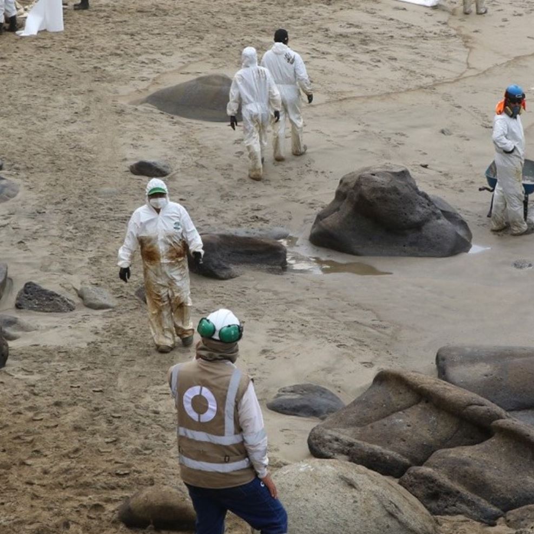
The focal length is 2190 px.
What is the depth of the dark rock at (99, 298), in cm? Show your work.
Opposite edges: (77, 293), (116, 302)
True span ≈ 35.2 cm
Span in the image = √((116 - 77)² + (302 - 293)²) = 40 px
Distance = focal length × true span / span in the image = 2190 × 35.2 / 40 = 1927.2 cm
